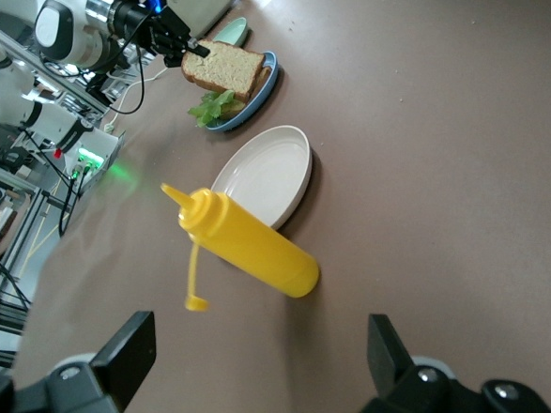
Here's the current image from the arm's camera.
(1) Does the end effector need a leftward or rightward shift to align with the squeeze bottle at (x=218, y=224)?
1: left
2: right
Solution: 1
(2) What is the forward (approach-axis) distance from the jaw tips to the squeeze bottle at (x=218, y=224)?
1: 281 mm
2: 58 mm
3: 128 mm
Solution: 3
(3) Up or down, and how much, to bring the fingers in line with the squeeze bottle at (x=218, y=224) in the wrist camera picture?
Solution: 17 mm up
